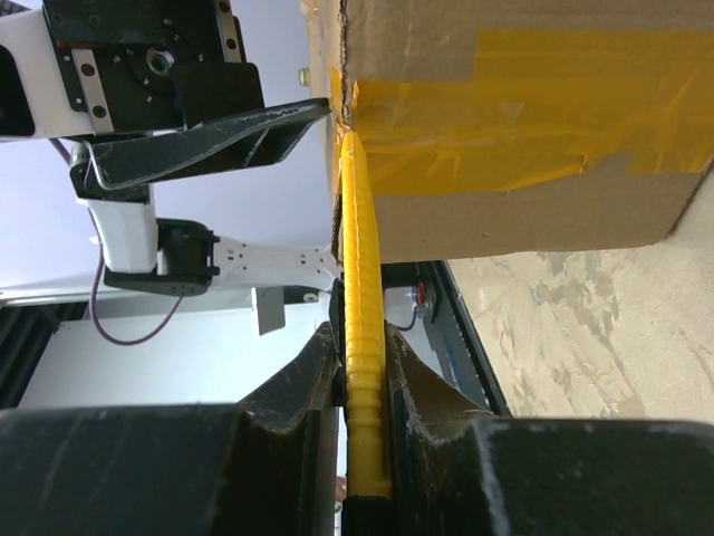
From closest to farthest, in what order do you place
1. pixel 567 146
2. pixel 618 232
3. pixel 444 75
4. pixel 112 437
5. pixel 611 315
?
pixel 112 437, pixel 444 75, pixel 567 146, pixel 618 232, pixel 611 315

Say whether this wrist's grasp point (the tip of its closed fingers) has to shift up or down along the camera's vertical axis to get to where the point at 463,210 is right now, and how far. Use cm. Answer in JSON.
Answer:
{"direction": "up", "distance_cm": 4.7}

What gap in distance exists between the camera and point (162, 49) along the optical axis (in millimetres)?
239

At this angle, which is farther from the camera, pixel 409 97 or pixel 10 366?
pixel 10 366

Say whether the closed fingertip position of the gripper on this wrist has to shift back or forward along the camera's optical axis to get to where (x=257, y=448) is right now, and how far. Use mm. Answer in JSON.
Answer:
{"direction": "back", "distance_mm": 107}

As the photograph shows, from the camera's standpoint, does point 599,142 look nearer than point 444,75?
No

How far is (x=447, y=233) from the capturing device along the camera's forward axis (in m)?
0.206

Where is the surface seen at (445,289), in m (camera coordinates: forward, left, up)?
(0.636, -0.115, -0.022)

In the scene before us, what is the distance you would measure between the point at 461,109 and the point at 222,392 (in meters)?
2.663

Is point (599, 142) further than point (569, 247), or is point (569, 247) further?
point (569, 247)

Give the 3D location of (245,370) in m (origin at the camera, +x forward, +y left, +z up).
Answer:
(2.666, 0.730, -0.580)

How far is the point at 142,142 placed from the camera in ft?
0.696

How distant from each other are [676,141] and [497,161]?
8.3 cm

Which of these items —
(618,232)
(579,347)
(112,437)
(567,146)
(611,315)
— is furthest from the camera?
(579,347)

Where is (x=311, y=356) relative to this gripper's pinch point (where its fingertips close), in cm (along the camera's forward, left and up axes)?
(-4.3, 1.2, -0.2)

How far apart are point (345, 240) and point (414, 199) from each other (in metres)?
0.073

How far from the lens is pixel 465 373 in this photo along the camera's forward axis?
57.5 cm

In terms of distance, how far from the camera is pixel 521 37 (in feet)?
0.503

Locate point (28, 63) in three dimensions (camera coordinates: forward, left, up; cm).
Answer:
(20.7, 16.1, 10.1)

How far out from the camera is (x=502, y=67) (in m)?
0.159

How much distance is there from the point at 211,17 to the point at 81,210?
80.2cm

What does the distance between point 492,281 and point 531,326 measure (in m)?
0.091

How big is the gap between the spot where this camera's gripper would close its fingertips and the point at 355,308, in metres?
0.044

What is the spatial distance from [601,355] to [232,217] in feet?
2.685

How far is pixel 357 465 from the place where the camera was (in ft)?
0.279

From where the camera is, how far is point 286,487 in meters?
0.054

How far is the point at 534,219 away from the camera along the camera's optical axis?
20.9 cm
